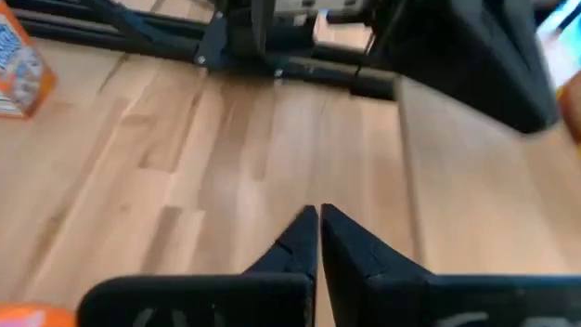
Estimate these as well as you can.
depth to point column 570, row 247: 0.186 m
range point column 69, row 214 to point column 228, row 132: 0.190 m
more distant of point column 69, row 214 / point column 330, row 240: point column 69, row 214
